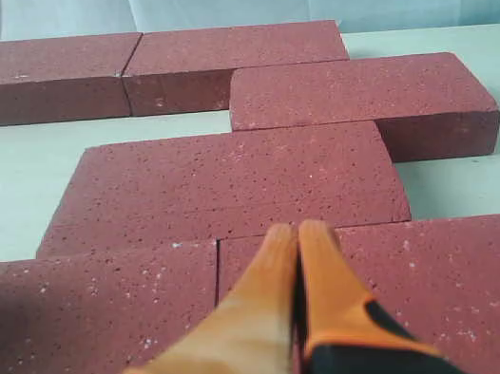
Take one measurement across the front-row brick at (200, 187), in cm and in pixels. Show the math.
Real span ≈ 23.6 cm
Opposite edges: (61, 202), (394, 168)
Apparent span = √((394 − 61)² + (202 − 168)²) = 335 px
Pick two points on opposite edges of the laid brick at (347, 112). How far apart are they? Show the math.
Real span ≈ 23.1 cm
Opposite edges: (231, 121), (494, 101)
Apparent span = √((494 − 231)² + (121 − 101)²) = 264 px
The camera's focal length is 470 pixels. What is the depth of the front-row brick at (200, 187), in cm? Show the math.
Distance = focal length × real span / apparent span = 470 × 23.6 / 335 = 33.1 cm
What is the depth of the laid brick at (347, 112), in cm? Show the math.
Distance = focal length × real span / apparent span = 470 × 23.1 / 264 = 41.1 cm
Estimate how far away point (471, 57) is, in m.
0.601
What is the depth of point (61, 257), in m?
0.284
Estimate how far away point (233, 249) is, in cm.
28.4
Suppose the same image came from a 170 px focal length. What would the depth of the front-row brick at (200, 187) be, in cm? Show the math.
Distance = focal length × real span / apparent span = 170 × 23.6 / 335 = 12.0 cm
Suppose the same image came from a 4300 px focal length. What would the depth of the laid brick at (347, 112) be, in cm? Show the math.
Distance = focal length × real span / apparent span = 4300 × 23.1 / 264 = 376.2 cm
